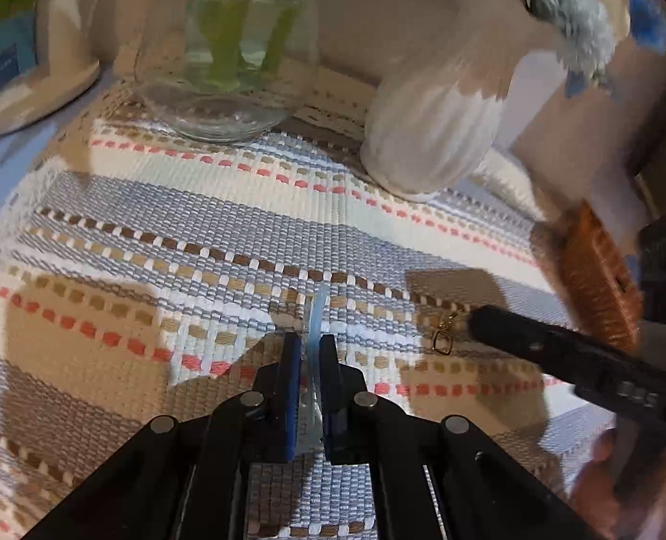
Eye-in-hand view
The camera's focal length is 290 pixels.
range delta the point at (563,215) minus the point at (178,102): 198 millimetres
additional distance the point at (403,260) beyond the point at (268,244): 31 millimetres
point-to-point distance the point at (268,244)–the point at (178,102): 124 millimetres
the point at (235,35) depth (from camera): 125 millimetres
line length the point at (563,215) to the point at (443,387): 400 millimetres
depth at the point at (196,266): 132 millimetres
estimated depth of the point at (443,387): 148 millimetres
